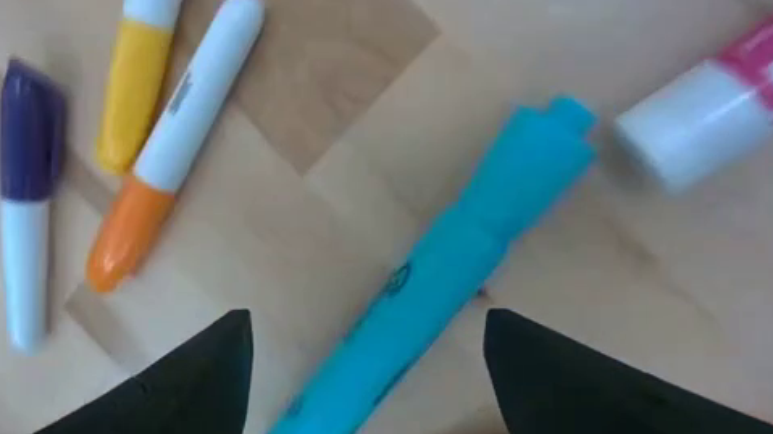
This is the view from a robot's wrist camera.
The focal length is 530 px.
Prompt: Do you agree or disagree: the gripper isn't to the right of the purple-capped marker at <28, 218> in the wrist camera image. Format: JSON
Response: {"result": "disagree"}

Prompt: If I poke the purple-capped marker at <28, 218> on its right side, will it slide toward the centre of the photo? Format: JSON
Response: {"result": "no"}

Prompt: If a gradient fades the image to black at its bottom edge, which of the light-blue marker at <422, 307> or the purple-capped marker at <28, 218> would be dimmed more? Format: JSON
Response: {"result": "the light-blue marker"}

